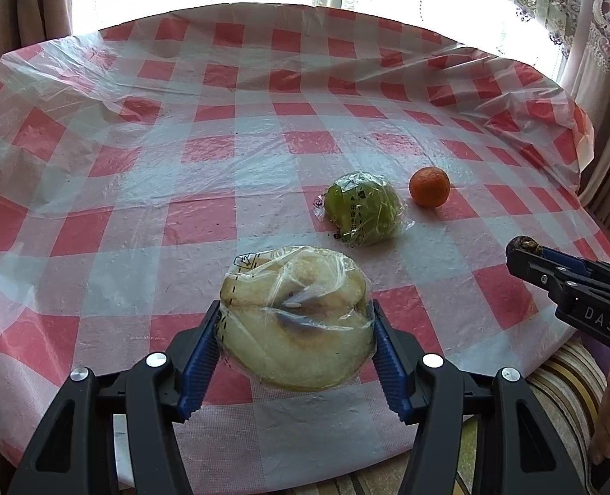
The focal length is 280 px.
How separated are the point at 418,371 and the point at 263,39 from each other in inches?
22.19

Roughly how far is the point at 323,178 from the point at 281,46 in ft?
1.22

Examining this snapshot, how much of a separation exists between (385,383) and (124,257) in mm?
184

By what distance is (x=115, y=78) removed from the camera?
29.3 centimetres

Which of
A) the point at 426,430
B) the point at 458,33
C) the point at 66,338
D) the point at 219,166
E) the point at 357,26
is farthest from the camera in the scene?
the point at 458,33

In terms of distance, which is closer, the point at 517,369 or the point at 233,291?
the point at 233,291

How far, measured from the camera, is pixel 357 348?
0.10 m

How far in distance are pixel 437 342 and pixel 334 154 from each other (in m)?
0.21

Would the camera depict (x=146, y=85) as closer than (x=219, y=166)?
No

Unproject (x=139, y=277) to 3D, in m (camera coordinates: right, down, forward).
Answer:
(-0.110, 0.021, 0.162)

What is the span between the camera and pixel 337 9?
416 millimetres

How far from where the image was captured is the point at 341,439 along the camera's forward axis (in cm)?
11.2

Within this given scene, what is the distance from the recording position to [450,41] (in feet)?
1.54

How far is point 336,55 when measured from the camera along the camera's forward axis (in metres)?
0.45

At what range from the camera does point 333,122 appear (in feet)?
1.12

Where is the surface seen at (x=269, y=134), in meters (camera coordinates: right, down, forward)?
(-0.041, -0.131, 0.302)

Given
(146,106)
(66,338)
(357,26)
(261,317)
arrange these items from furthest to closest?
(357,26) → (146,106) → (66,338) → (261,317)

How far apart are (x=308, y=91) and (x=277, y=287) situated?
438 mm

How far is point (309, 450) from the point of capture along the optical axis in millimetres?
107

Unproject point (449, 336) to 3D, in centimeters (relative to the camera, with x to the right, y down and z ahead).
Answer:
(9.2, 5.7, 15.4)

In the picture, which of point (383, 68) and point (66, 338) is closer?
point (66, 338)

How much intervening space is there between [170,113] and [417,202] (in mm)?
342

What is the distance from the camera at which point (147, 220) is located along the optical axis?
7.74 inches
